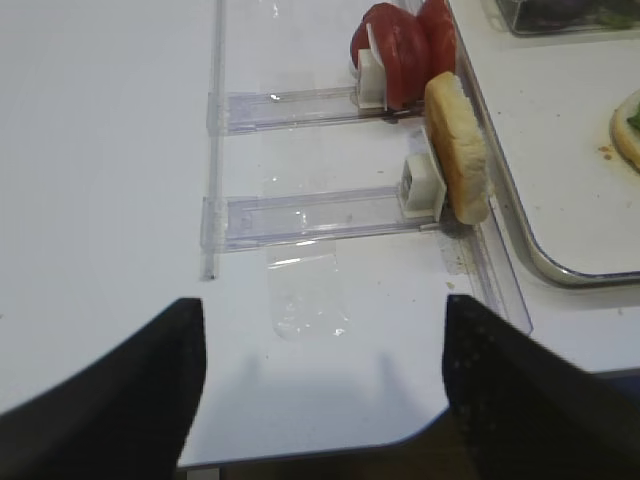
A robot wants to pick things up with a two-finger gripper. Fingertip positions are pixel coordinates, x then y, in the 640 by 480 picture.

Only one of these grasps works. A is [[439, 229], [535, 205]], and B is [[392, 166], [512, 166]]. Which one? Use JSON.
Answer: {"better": "B", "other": "misses"}

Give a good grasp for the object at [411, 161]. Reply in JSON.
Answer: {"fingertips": [[398, 156], [483, 130]]}

